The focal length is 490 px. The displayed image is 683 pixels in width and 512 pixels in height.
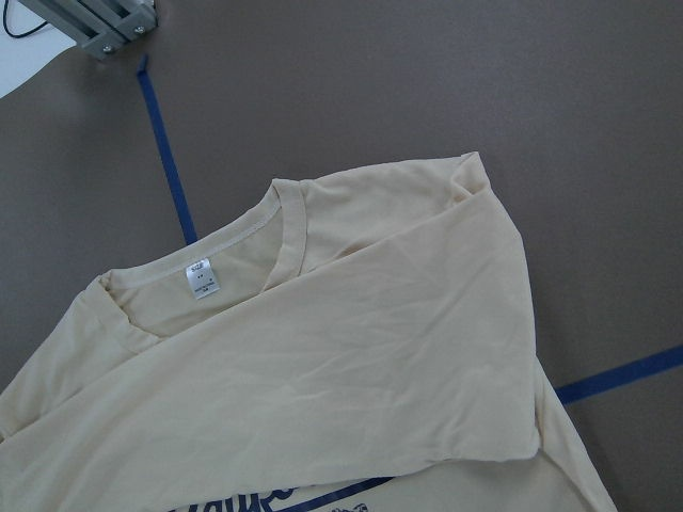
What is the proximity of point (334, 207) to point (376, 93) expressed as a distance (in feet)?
0.284

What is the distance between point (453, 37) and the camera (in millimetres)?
337

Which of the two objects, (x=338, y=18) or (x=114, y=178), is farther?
(x=114, y=178)

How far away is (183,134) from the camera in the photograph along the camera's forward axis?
1.286ft

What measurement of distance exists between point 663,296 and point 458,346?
117 millimetres

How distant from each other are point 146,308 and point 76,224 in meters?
0.105

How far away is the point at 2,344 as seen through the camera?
1.360ft

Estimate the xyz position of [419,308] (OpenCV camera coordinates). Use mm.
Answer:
(48, 34, 309)

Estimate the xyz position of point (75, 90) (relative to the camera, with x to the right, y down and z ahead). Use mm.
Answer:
(-235, -145, 433)

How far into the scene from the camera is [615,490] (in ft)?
0.884

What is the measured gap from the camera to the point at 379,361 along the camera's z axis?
31.4 centimetres

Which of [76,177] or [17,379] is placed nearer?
[17,379]

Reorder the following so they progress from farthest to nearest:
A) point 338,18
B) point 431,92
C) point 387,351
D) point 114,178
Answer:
point 114,178 > point 338,18 > point 431,92 > point 387,351

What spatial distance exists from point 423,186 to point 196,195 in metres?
0.174

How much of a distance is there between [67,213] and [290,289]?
0.218 m

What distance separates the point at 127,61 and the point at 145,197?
0.125 meters

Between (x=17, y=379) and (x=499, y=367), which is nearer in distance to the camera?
(x=499, y=367)

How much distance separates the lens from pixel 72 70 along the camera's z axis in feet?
1.435

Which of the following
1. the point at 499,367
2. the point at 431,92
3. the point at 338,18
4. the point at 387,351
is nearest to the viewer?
the point at 499,367

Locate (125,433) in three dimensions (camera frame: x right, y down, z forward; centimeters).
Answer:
(-15.7, 12.9, 35.5)

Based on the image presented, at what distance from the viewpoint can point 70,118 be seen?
1.410 ft

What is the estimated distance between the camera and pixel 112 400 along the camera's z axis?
36.3cm

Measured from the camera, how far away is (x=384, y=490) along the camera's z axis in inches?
11.93
